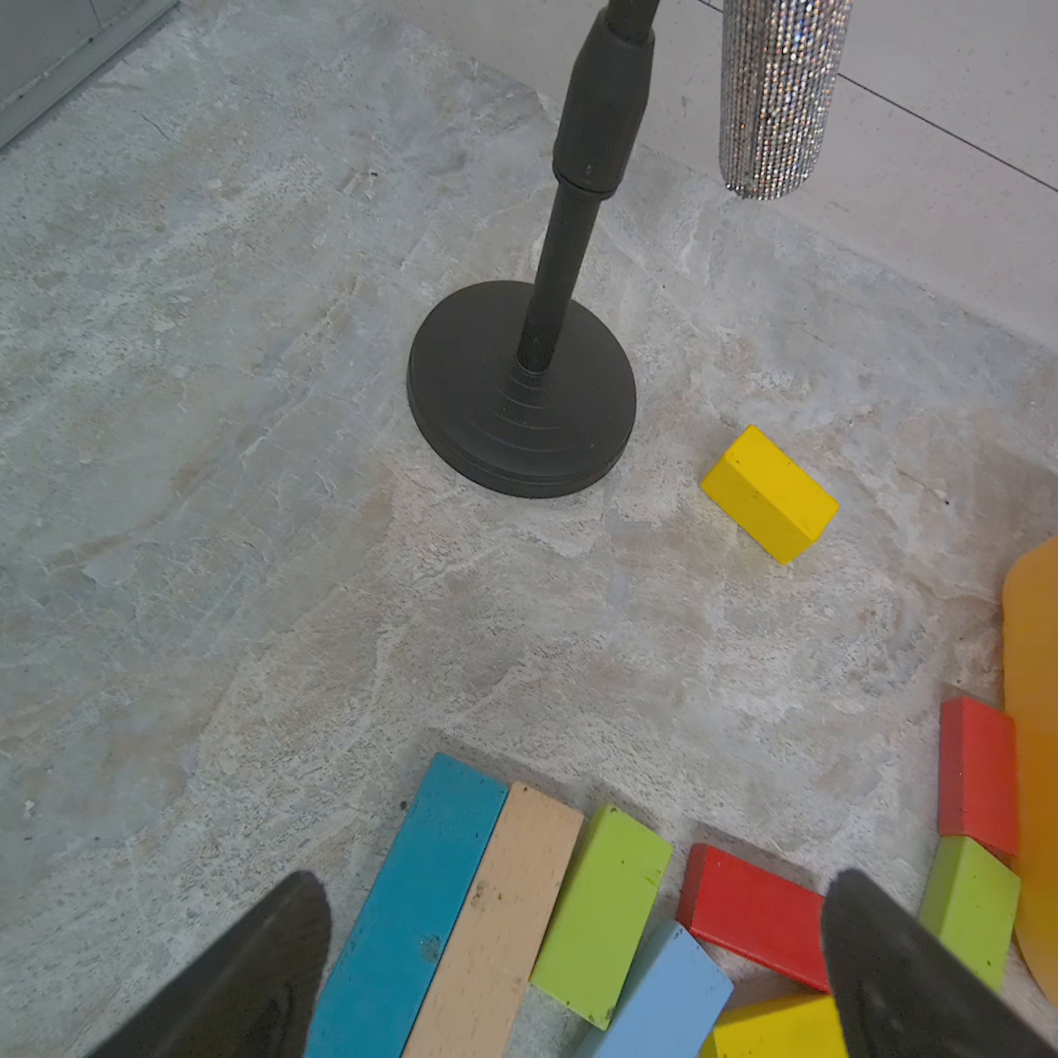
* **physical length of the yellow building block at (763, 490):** 56 mm.
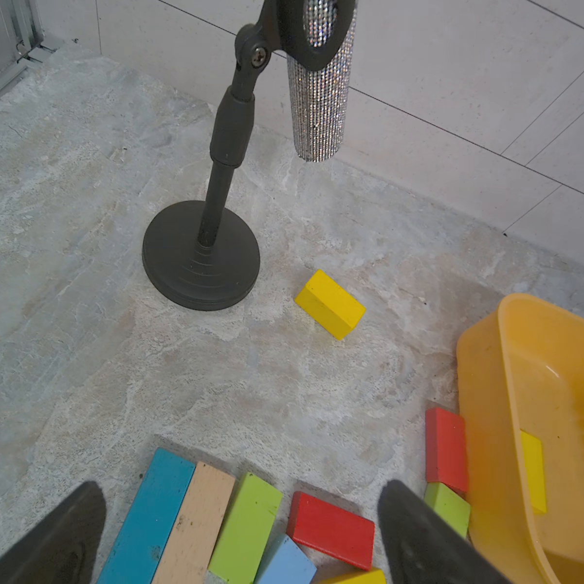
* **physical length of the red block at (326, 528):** 62 mm.
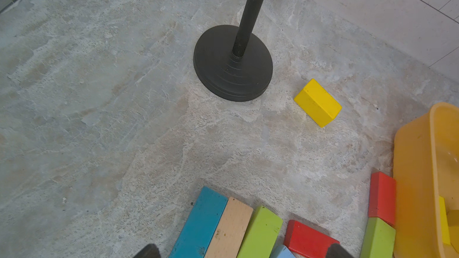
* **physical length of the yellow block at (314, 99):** 55 mm.
